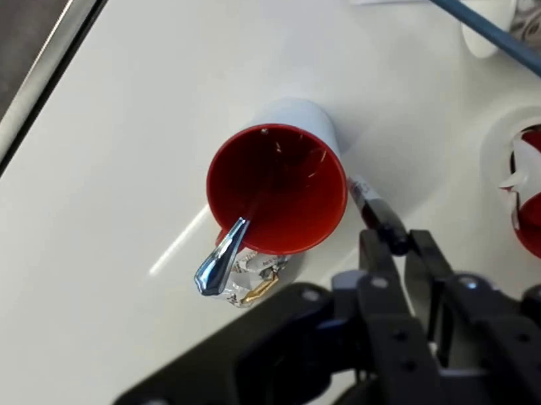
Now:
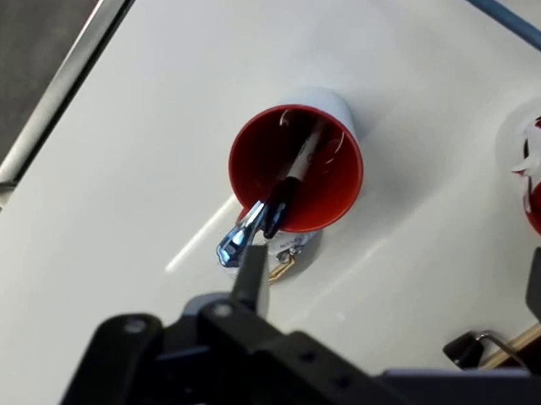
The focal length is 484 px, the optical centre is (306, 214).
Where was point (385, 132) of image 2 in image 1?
[368, 143]
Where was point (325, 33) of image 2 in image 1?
[304, 44]
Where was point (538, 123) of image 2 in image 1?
[523, 136]
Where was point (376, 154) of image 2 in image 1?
[359, 166]
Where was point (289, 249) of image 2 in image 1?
[272, 266]
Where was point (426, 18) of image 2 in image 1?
[407, 27]
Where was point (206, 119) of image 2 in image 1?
[182, 133]
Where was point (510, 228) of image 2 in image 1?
[497, 239]
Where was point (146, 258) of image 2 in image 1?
[124, 276]
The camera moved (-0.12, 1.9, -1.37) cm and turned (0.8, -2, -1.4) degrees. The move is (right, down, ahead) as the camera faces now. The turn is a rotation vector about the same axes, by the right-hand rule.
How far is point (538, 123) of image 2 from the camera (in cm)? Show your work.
In image 1: (523, 136)
Lens distortion: small
Corrected for the turn = (523, 136) rotated by (-0.8, 2, 1.4) degrees = (545, 147)
Parallax in y = 147 − 123 = 24 px
Pixels from centre = 147 − 214 = -67 px
Depth = (focal length × move down − pixels from centre × move ahead) ÷ parallax = (484 × 1.9 − (-67) × (-1.37)) ÷ 24 = (919.6 − 91.79) ÷ 24 = 827.81 ÷ 24 = 34.5 cm
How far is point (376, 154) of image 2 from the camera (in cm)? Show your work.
In image 1: (359, 166)
Lens distortion: small
Corrected for the turn = (359, 166) rotated by (-0.8, 2, 1.4) degrees = (377, 174)
Parallax in y = 174 − 154 = 20 px
Pixels from centre = 174 − 214 = -40 px
Depth = (focal length × move down − pixels from centre × move ahead) ÷ parallax = (484 × 1.9 − (-40) × (-1.37)) ÷ 20 = (919.6 − 54.8) ÷ 20 = 864.8 ÷ 20 = 43.2 cm
